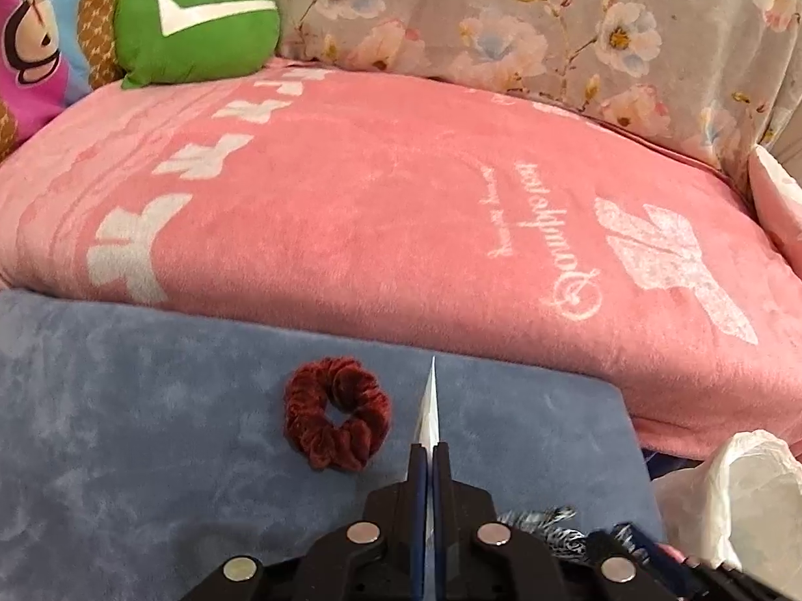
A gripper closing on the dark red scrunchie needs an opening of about seven centimetres.
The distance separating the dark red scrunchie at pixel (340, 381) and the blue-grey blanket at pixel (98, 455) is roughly nineteen centimetres.
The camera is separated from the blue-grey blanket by twenty centimetres.
